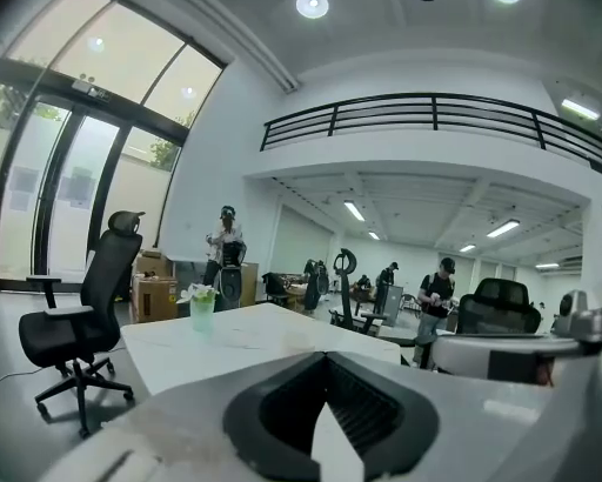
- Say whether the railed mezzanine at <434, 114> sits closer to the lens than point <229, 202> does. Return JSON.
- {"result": true}
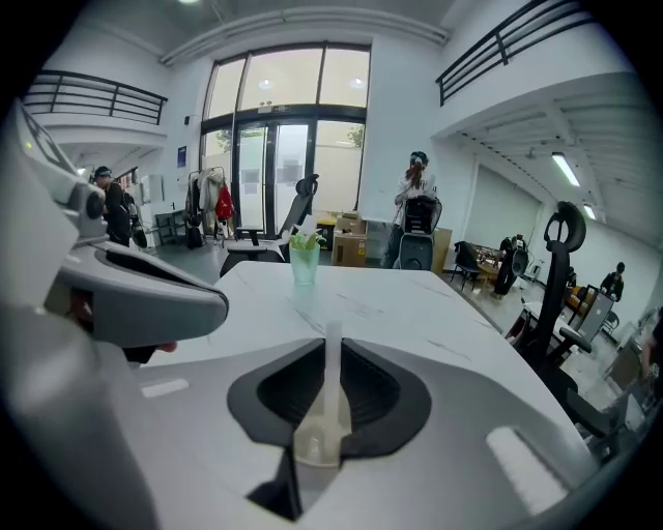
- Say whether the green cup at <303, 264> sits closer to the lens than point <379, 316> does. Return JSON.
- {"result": false}
